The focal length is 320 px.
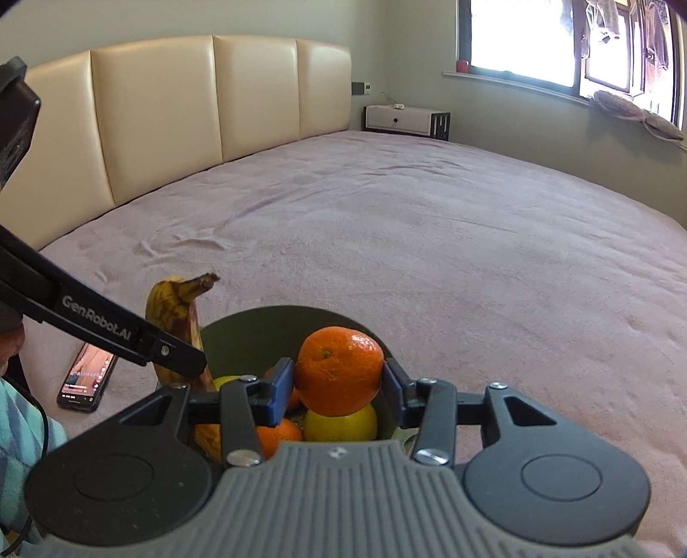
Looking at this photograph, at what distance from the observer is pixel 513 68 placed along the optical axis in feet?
5.381

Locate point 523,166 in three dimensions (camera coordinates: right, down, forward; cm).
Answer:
(80.9, -54.1, 117.0)

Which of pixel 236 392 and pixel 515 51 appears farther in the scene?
pixel 515 51

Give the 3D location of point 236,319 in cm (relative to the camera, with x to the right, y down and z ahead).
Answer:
(-10.0, 2.9, 30.7)

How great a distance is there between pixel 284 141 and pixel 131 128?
74.4 centimetres

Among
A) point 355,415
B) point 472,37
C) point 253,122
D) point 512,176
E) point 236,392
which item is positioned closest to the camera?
point 236,392

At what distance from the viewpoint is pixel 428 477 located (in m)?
0.051

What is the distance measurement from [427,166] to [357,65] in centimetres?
127.2

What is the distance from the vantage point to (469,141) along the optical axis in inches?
78.76

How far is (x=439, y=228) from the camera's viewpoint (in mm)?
625

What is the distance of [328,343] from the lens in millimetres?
138

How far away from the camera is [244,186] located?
876 millimetres

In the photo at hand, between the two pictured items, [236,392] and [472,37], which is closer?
[236,392]

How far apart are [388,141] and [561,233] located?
1027 millimetres

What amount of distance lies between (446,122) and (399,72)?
54.7 centimetres

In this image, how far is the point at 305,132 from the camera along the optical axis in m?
1.454

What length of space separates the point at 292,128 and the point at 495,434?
1544mm

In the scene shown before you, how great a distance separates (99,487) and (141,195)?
111.4 cm

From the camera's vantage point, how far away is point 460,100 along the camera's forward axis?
1.882m

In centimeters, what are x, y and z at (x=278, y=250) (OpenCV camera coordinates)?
(-10.4, -6.9, 55.5)

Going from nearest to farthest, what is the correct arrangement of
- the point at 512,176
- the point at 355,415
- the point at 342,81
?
the point at 355,415, the point at 512,176, the point at 342,81

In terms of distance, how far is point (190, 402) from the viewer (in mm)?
86

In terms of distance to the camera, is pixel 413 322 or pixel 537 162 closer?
pixel 413 322
